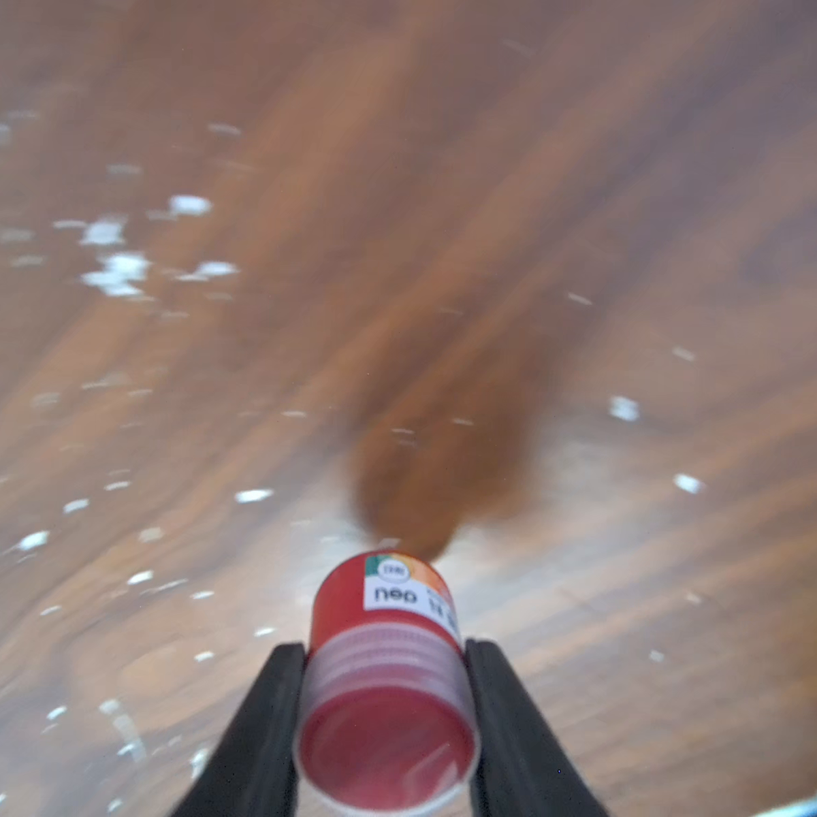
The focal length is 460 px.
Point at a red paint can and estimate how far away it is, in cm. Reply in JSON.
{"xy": [388, 744], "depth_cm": 7.6}
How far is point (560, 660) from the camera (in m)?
0.132
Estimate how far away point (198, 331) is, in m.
0.125
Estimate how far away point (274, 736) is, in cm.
6.8
